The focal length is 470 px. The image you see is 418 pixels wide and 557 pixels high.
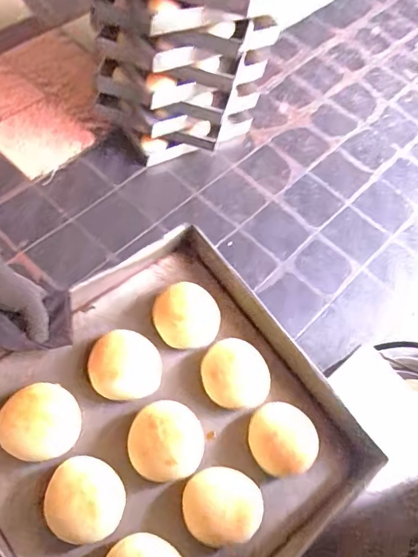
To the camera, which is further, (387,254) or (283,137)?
(283,137)

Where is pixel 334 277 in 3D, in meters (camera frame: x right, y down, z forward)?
(0.432, 0.000, 1.667)

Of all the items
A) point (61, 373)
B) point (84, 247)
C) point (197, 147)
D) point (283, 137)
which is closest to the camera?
point (61, 373)

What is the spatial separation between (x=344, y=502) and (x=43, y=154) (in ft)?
5.37

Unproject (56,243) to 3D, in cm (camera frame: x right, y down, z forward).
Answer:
(-52.3, -11.8, 161.3)

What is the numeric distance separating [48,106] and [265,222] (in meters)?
0.94

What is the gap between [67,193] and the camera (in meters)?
1.73

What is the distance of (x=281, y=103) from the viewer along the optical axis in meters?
2.09

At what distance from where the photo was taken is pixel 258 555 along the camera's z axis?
2.016 ft

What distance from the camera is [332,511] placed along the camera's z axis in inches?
24.76

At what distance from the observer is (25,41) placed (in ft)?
6.92

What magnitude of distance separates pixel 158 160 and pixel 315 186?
621 mm

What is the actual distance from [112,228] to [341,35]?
5.094 feet

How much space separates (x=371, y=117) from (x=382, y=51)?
45.6cm

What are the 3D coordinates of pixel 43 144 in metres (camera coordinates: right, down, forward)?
(-0.630, -0.508, 1.820)

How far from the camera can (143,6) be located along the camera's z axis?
1.36m

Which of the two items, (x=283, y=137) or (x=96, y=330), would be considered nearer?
(x=96, y=330)

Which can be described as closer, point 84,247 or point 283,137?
point 84,247

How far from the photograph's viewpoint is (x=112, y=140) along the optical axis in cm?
191.5

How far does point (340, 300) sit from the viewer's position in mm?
1625

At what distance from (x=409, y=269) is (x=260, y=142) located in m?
0.77

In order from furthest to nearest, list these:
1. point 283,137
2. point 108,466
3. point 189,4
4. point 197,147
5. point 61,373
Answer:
point 283,137 → point 197,147 → point 189,4 → point 61,373 → point 108,466

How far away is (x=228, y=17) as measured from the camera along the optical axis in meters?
1.40
